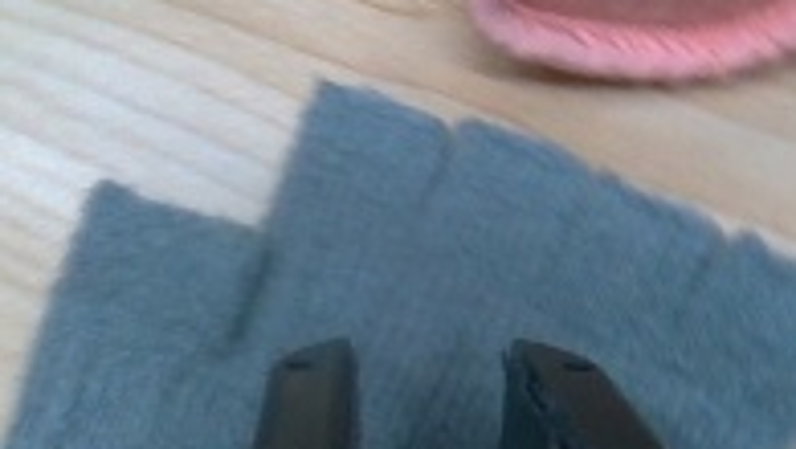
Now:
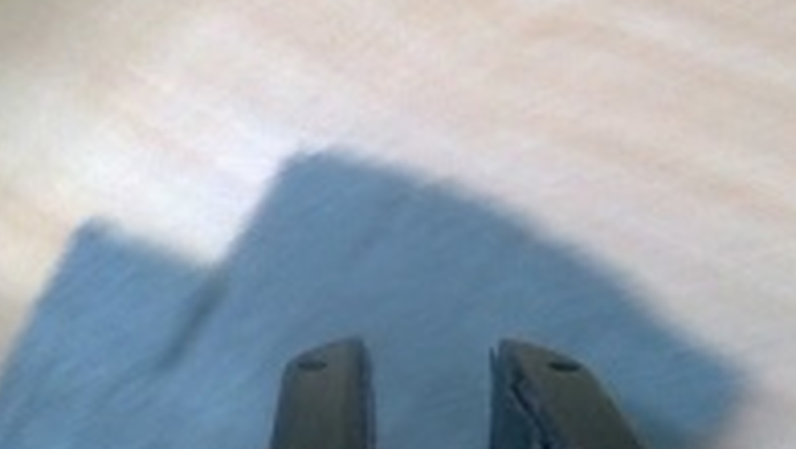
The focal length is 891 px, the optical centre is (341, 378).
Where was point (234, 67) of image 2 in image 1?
out of view
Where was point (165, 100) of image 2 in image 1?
out of view
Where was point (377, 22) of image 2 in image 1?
out of view
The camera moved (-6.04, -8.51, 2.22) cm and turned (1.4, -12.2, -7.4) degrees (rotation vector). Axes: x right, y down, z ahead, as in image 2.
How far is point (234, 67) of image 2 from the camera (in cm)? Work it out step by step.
Match in image 1: out of view, so can't triangulate
Depth by eye ≈ 20.9 cm
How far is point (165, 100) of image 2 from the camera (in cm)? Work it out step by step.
Match in image 1: out of view, so can't triangulate
Depth by eye ≈ 20.9 cm
